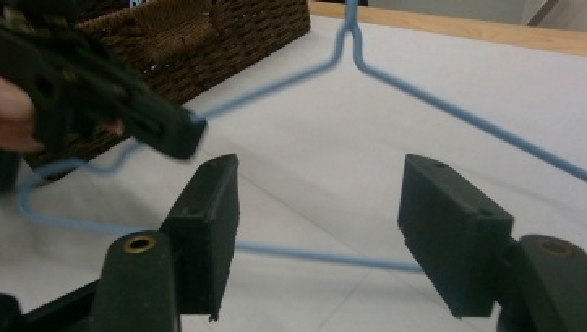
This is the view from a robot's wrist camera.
Q: Say how much deeper the point at 17,234 sits than the point at 500,290.
Options: 5.2cm | 21.4cm | 2.6cm | 10.6cm
A: 21.4cm
Q: Answer this for the image: the point at 540,200 closer to the camera than the point at 245,88?
Options: No | Yes
A: Yes
Q: What's the z-distance of the point at 542,157 from the camera?
Options: 43.9cm | 24.3cm
A: 24.3cm
Q: Let me know the depth of the point at 519,318.
Options: 6.7cm | 3.8cm
A: 6.7cm
Q: how far is it the point at 115,314 to the point at 500,290
Options: 7.2cm | 4.4cm
A: 7.2cm
Q: The point at 115,314 — depth?
Options: 3.0cm | 5.2cm
A: 5.2cm
